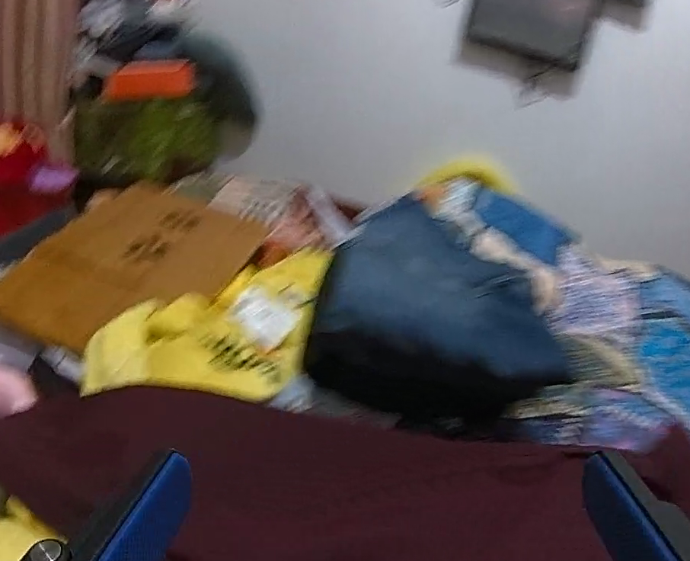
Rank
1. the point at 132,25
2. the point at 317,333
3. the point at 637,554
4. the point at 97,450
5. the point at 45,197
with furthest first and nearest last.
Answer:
the point at 132,25, the point at 45,197, the point at 317,333, the point at 97,450, the point at 637,554

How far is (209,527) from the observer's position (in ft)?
0.954

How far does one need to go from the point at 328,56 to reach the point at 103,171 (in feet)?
2.892

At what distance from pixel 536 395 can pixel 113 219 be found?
0.758 m

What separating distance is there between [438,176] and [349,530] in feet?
4.727

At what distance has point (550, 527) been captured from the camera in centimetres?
30.2

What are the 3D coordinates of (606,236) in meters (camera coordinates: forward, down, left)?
(1.475, -0.173, -0.922)

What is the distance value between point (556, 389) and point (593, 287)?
1.192ft

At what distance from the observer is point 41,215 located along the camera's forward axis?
90.6cm

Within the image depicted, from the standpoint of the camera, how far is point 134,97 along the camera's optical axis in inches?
51.11

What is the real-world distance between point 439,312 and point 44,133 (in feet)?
5.048

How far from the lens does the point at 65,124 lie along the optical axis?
137.2 centimetres

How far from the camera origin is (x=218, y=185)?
115.4 centimetres

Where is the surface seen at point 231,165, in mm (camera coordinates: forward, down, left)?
(1830, -471, 465)

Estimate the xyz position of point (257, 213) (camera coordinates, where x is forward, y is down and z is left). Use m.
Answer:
(1.072, -0.156, 0.205)

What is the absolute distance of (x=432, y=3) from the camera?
4.436ft

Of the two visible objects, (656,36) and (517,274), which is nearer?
(517,274)

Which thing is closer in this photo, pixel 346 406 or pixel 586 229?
pixel 346 406

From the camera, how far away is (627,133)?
1307mm

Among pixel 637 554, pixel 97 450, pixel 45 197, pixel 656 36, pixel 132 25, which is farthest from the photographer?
pixel 132 25

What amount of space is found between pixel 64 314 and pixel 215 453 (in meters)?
0.361

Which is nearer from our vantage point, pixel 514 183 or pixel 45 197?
pixel 45 197

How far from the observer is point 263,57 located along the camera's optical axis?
63.13 inches
